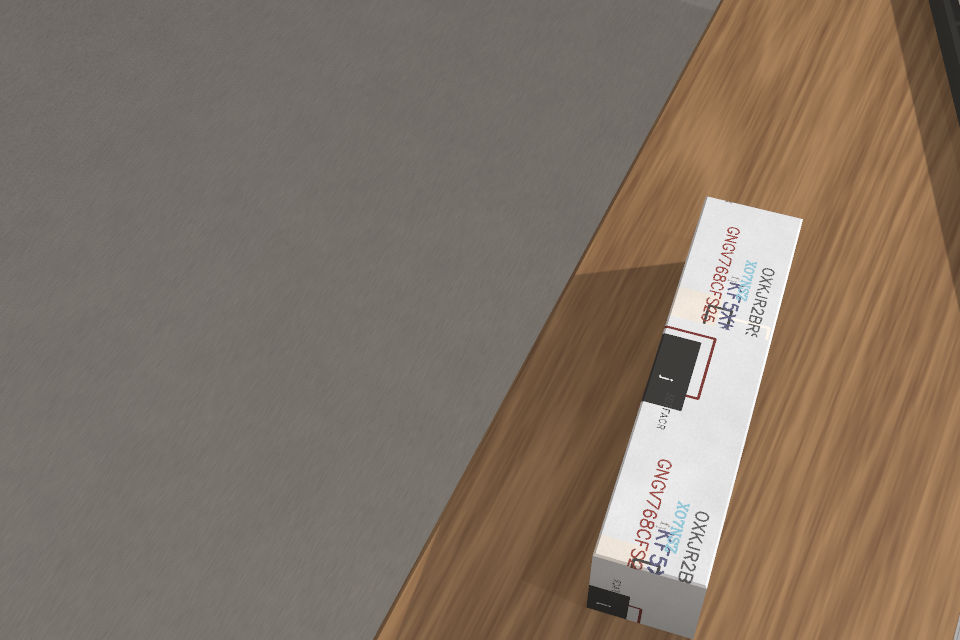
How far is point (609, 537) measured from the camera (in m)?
0.501

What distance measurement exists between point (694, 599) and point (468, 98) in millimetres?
1547

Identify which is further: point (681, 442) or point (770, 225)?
point (770, 225)

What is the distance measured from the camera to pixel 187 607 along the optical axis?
60.68 inches

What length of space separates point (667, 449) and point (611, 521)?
0.037m

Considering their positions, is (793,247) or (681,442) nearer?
(681,442)

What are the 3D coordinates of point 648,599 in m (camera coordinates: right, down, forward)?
(0.060, 0.099, 0.510)

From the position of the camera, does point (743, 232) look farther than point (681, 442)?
Yes

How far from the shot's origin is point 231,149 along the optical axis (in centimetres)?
193.6

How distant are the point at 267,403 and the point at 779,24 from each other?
1.084 meters

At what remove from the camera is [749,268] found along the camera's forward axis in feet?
1.873

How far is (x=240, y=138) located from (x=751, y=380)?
149.7 cm

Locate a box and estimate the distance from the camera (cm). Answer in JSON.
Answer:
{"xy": [693, 420], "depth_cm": 52.9}

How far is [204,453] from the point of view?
1.655 m

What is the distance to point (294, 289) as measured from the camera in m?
1.795

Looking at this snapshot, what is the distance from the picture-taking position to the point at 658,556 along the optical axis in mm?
496

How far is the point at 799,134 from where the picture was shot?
26.50 inches

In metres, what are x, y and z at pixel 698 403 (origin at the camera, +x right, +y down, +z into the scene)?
(0.081, 0.031, 0.533)
